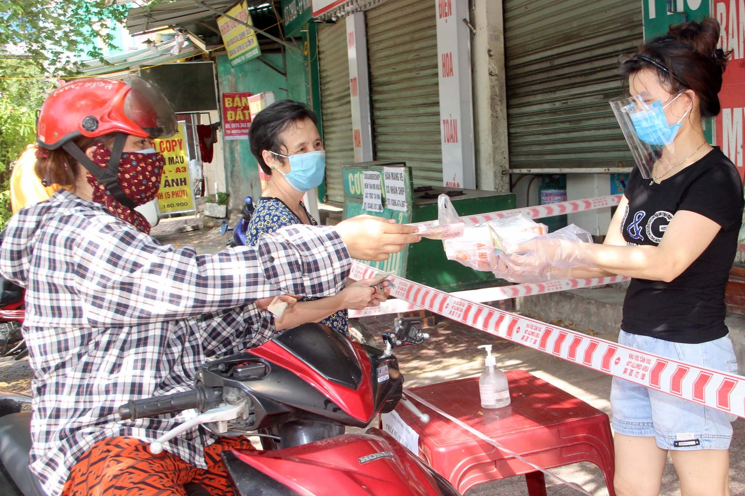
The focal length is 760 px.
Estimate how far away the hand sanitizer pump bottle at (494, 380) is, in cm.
288.3
